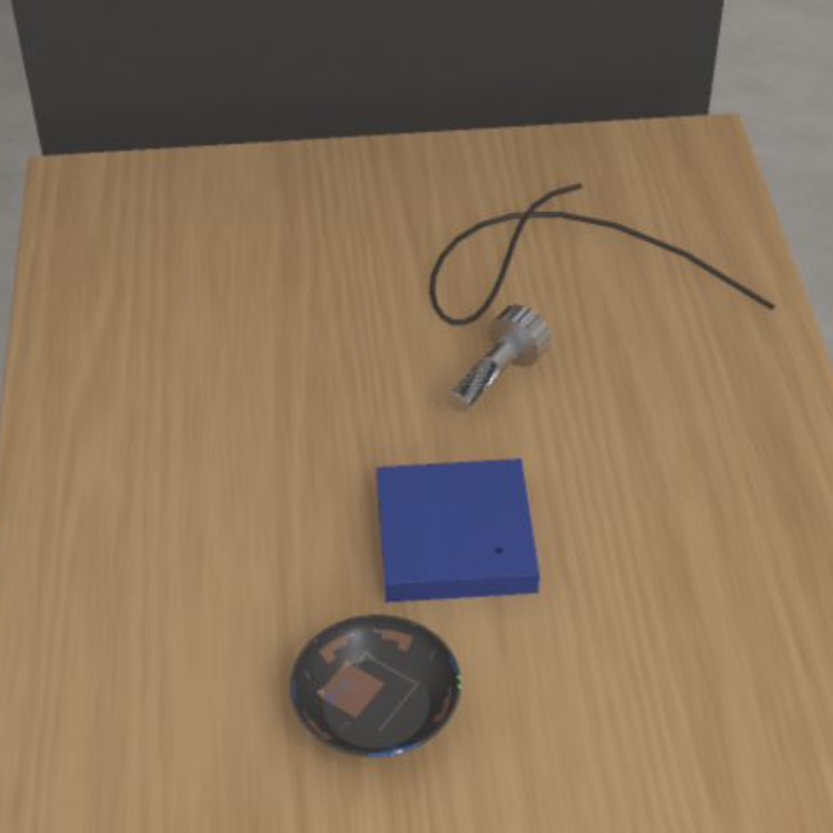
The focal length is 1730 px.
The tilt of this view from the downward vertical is 44 deg.
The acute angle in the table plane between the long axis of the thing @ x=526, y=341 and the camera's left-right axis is 55 deg.
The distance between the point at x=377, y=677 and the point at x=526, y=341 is 0.258 metres.
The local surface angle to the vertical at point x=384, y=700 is 90 deg.
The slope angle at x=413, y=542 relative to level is 0 deg.
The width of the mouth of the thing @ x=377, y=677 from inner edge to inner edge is 0.087 metres.
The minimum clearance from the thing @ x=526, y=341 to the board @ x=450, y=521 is 0.042 metres.
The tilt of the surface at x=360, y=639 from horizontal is 48 deg.
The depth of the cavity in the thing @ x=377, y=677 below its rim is 0.018 metres.
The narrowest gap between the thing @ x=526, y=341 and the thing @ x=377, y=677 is 0.166 metres.
